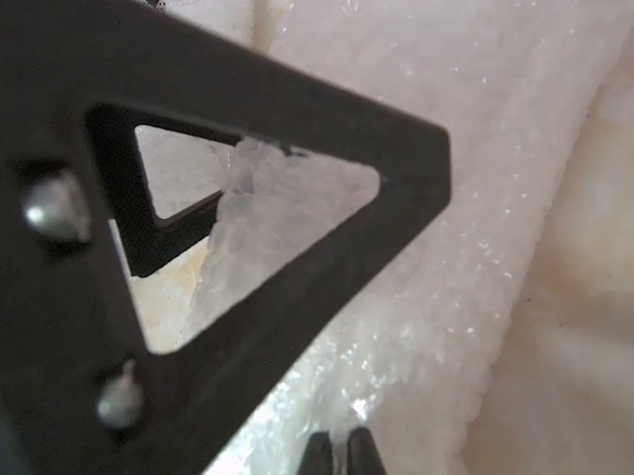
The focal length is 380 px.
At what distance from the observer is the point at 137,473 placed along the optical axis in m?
0.05

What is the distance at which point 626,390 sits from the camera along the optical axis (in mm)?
119

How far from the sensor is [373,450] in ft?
0.28

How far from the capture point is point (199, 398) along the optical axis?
0.172ft

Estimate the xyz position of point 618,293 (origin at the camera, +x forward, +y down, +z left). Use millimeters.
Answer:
(129, 18, -107)

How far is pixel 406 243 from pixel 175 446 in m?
0.05

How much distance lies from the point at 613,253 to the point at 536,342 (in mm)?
41

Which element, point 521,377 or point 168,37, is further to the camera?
point 521,377

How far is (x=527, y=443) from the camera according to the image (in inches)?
5.17

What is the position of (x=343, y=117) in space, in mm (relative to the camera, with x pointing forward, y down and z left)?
(64, -18, -5)

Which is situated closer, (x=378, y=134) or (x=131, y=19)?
(x=131, y=19)

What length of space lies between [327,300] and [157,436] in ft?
0.10

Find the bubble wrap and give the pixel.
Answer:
(435,87)

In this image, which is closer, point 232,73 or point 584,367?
point 232,73

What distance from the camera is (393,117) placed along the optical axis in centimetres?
7.0

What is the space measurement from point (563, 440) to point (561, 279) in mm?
53

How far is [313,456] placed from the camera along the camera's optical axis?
0.268 feet

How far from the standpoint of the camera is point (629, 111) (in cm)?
14.6
